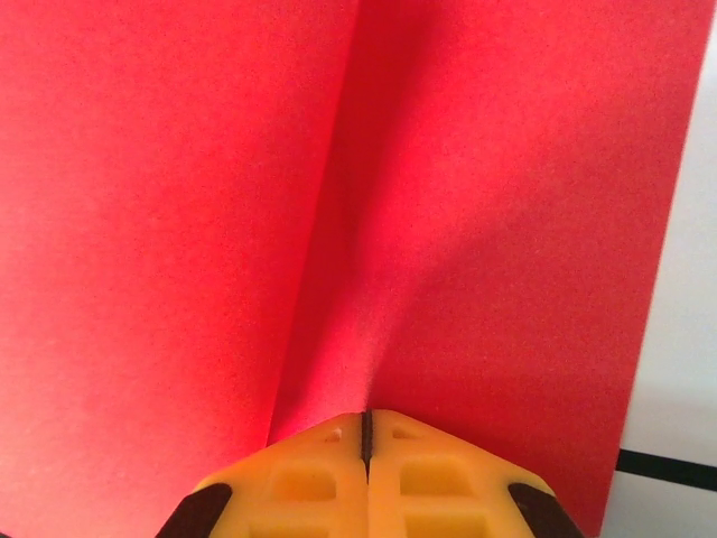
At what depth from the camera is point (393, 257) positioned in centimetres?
7.9

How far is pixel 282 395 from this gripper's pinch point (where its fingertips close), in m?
0.020

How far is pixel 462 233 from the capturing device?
0.072 meters

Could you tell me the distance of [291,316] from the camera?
0.303ft

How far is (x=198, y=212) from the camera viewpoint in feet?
0.261

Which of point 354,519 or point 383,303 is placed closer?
point 354,519

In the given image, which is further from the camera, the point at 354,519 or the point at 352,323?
the point at 352,323

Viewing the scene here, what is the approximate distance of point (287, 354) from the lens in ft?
0.307

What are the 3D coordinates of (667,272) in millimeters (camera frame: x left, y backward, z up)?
(-42, -60, 0)

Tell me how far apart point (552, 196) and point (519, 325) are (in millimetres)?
21

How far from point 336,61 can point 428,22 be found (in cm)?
1.8

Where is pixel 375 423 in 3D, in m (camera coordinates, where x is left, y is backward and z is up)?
(-0.003, -0.082, -0.028)

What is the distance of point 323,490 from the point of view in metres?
0.071

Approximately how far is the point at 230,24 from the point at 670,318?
0.080m

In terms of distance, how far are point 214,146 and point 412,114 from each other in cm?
3.5

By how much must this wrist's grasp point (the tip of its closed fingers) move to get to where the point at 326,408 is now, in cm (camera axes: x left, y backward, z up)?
(0.9, 0.0, 0.6)

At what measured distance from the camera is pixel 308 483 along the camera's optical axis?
2.83 inches

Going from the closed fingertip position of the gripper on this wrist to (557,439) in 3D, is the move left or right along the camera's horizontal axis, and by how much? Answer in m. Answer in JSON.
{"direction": "right", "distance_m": 0.030}

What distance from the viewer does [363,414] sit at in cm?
8.7

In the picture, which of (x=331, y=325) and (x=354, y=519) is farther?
(x=331, y=325)

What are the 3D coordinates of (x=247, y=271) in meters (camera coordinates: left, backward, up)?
(0.022, -0.087, 0.000)

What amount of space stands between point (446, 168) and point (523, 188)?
0.013m

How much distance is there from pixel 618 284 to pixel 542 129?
24 mm

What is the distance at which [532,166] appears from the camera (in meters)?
0.064
